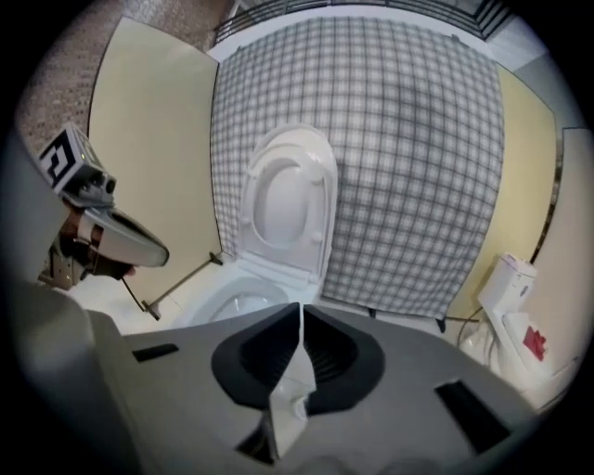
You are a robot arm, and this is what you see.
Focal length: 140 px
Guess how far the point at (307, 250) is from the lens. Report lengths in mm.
498 mm
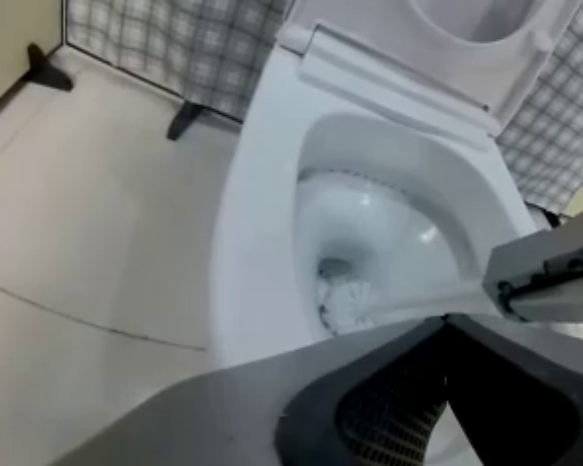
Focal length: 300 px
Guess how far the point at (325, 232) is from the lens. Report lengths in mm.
456 mm
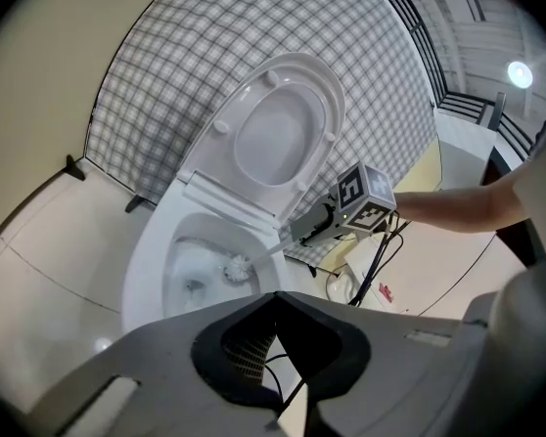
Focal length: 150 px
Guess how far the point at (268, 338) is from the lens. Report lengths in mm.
88 mm
